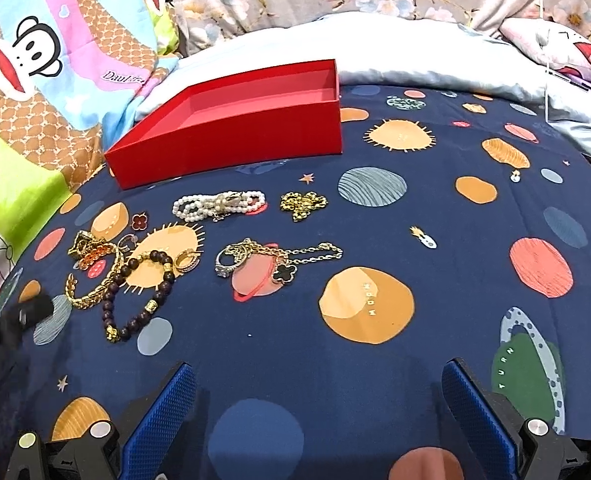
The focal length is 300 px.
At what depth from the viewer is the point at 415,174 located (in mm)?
225

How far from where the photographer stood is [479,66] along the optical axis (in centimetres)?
44.0

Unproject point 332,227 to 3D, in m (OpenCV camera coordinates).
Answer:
(0.024, -0.008, 0.195)

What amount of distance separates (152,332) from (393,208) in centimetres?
17.2

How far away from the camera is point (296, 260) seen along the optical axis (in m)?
0.18

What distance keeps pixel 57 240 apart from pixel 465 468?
39.2 cm

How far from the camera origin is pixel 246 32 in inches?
41.19

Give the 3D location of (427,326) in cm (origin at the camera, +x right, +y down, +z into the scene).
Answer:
(6.3, 4.0, 13.2)

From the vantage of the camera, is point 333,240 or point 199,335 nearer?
point 199,335

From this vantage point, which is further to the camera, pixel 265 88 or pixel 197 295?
pixel 265 88

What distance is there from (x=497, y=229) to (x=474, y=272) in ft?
0.15

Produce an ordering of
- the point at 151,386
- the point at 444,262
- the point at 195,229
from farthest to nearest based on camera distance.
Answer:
the point at 195,229 > the point at 444,262 > the point at 151,386

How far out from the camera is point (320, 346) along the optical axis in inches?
5.32

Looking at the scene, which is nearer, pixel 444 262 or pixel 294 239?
pixel 444 262

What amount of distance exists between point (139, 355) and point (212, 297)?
55 mm

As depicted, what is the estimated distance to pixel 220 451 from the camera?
10.5 cm

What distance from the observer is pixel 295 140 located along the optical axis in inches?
10.00

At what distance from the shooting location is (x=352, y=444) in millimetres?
99

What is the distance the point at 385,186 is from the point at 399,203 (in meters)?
0.02

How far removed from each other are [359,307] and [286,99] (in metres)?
0.36

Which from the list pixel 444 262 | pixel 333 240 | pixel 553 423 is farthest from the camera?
pixel 333 240

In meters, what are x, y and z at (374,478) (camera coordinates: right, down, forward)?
(0.029, 0.090, 0.087)

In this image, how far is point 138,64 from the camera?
59.0 centimetres
